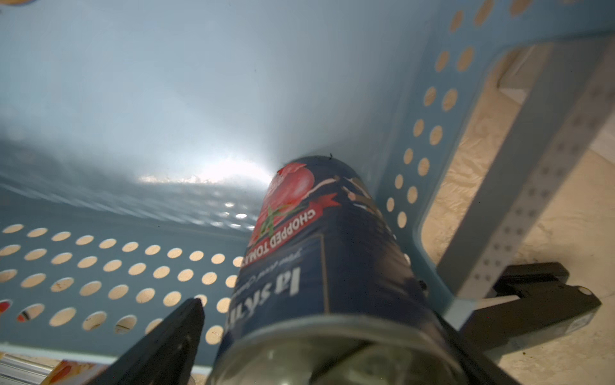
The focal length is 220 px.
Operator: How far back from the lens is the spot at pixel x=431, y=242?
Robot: Around 174 millimeters.
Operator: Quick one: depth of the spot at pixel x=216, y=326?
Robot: Around 121 millimeters.
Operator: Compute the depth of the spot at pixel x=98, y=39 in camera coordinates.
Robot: Around 118 millimeters.
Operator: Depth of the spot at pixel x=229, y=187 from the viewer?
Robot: Around 154 millimeters.
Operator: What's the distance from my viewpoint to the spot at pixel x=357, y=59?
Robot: Around 122 millimeters.
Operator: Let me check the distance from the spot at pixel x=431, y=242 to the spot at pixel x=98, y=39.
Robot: Around 251 millimeters.
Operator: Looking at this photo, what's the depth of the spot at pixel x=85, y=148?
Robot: Around 142 millimeters.
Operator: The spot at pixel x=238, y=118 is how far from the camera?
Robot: Around 135 millimeters.
